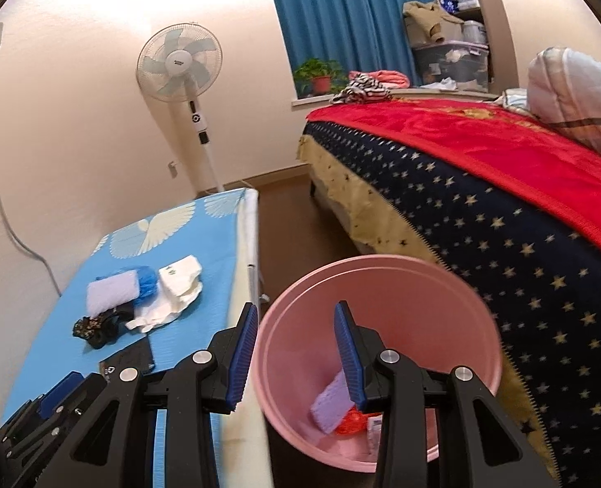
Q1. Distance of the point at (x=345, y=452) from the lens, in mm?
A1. 307

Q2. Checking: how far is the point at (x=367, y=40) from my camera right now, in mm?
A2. 1662

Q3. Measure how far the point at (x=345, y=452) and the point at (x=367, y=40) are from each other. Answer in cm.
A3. 260.5

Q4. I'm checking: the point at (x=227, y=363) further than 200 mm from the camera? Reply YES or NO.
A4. NO

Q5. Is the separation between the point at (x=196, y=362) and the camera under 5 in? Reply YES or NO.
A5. YES

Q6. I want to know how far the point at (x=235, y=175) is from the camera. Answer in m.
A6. 1.559

